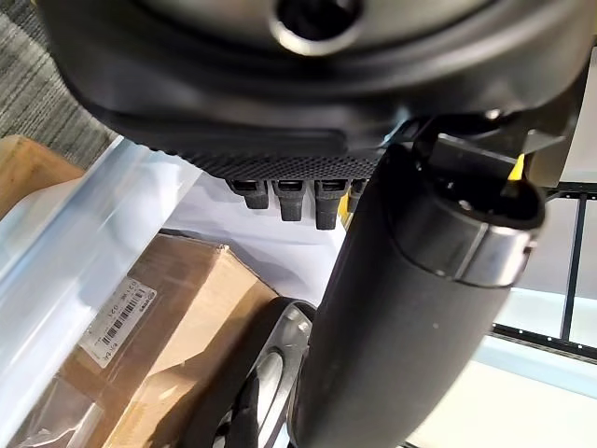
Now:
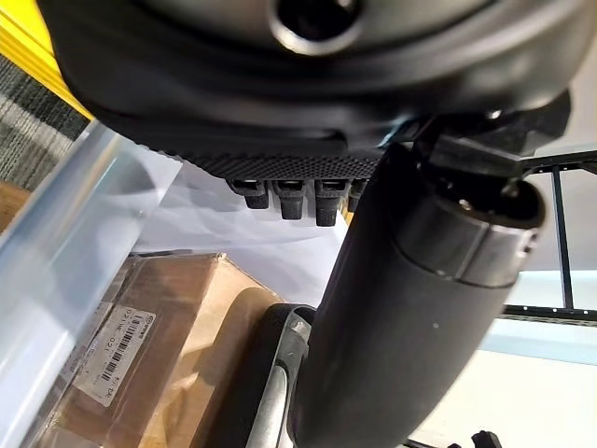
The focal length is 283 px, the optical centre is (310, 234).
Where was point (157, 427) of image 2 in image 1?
[145, 395]
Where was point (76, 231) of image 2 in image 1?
[91, 237]
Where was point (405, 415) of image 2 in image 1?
on the gripper
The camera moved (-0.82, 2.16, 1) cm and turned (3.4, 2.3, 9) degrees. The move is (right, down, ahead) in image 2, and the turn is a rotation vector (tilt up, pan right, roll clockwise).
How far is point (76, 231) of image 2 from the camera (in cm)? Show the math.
Match in image 1: (91, 237)
Lens distortion: small
Without the rotation = (91, 237) rotated by (-3.4, -2.3, -9) degrees = (76, 291)
Shift in y = 291 - 231 = 60 px
Pixels from centre = 291 - 234 = 57 px
Depth = (focal length × move down - pixels from centre × move ahead) / shift = (283 × 2.16 - 57 × 1) / 60 = (611.28 - 57) / 60 = 554.28 / 60 = 9.2 cm
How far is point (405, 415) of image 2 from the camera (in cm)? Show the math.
Match in image 1: it moves with the camera, so can't triangulate
Estimated depth ≈ 6.8 cm
